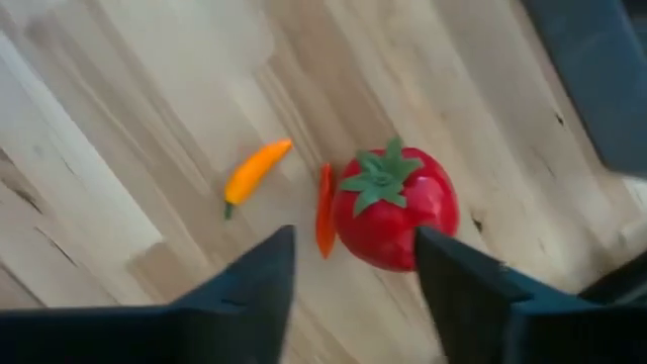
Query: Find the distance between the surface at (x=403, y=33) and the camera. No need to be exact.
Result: The surface at (x=403, y=33) sits about 8 inches away.
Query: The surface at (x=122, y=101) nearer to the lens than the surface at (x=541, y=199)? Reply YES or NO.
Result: YES
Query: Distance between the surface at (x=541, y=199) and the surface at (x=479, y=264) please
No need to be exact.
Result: They're about 8 inches apart.
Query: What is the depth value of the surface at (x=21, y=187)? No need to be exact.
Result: It's roughly 8 inches from the lens.
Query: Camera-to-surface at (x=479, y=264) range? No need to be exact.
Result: The depth is 3 inches.
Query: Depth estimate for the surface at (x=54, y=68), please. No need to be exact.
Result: Approximately 8 inches.
